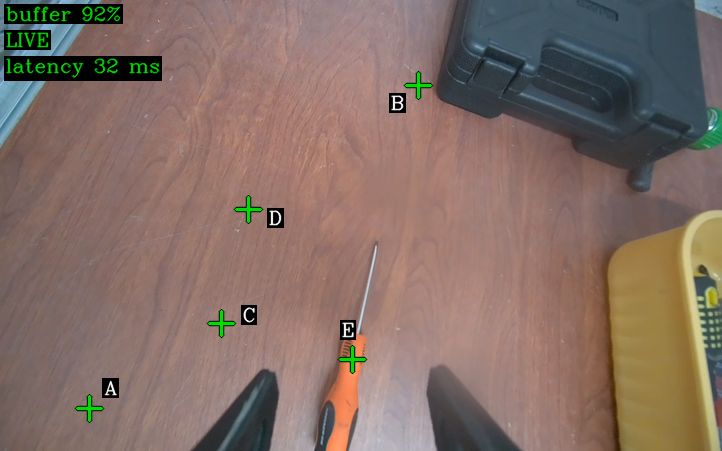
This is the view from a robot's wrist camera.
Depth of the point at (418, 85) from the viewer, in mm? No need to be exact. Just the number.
270
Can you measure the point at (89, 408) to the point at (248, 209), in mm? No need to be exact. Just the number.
164
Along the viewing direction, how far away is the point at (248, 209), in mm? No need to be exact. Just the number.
216
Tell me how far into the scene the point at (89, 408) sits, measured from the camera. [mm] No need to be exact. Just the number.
171
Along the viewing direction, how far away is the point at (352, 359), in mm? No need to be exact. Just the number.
183
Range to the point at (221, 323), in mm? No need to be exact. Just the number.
192
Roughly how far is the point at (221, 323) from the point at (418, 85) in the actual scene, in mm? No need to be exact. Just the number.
282
